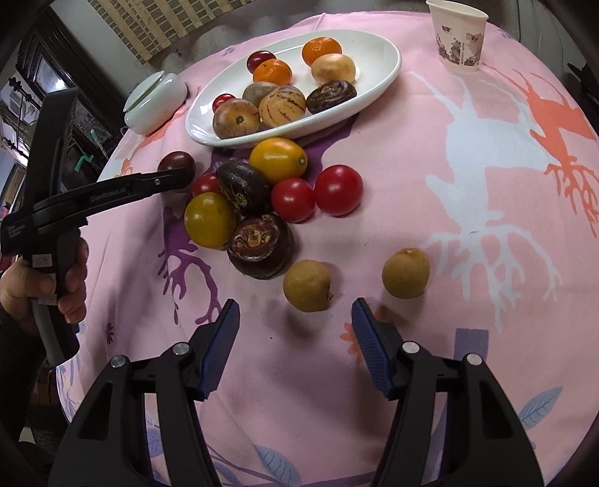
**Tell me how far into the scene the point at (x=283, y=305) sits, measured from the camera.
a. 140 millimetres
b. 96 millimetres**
a

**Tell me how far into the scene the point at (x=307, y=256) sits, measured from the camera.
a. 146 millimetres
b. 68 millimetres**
a

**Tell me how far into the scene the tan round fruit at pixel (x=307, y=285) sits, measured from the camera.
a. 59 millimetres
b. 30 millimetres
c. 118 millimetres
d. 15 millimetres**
c

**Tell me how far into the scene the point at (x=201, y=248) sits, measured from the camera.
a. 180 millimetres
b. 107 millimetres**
a

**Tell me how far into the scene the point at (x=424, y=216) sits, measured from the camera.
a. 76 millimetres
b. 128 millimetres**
b

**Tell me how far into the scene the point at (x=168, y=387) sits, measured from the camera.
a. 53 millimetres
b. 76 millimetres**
a

